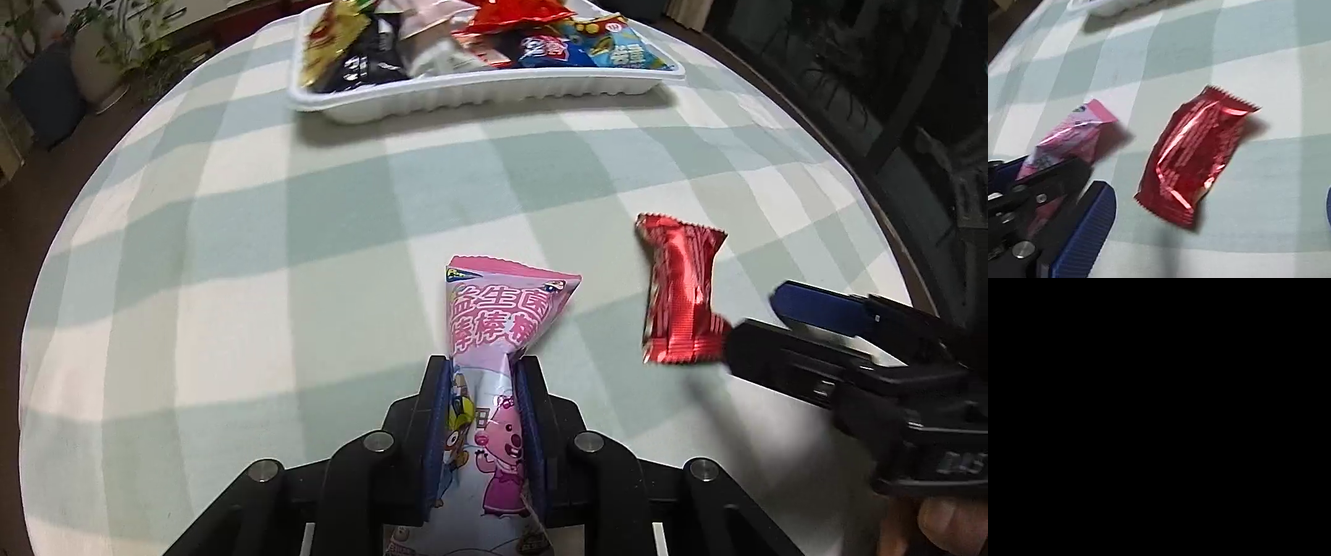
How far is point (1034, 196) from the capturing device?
177mm

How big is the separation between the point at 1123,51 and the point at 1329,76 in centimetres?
15.8

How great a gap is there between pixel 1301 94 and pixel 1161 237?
0.318ft

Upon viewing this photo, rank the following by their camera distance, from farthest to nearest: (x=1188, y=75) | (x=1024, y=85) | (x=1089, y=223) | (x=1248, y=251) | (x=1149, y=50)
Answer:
1. (x=1024, y=85)
2. (x=1149, y=50)
3. (x=1188, y=75)
4. (x=1248, y=251)
5. (x=1089, y=223)

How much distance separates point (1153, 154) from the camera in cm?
15.1

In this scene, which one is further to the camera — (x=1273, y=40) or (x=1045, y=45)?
(x=1045, y=45)

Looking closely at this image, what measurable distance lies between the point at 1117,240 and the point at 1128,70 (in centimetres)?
12.0

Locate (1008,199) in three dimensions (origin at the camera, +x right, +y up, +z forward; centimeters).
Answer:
(-8.7, -3.6, 16.6)

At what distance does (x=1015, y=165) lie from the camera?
7.57 inches

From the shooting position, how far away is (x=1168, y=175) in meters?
0.144

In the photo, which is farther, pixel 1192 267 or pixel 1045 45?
pixel 1045 45

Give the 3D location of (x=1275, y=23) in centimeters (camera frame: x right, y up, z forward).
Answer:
(6.8, 6.9, 17.3)

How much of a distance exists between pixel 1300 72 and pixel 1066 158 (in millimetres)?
140

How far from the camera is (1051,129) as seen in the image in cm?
24.6

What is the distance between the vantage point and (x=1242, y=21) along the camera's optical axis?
188 millimetres

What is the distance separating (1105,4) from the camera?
0.261m

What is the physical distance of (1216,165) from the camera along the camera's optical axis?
0.482 ft

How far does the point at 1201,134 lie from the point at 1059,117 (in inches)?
5.60

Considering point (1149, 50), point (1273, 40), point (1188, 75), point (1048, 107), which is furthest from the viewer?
point (1048, 107)

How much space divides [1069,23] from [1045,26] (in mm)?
60

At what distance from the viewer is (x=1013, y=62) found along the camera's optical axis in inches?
14.32

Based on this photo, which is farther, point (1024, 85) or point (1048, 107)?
point (1024, 85)

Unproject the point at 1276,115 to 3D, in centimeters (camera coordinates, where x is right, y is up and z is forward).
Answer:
(5.6, 1.1, 14.6)
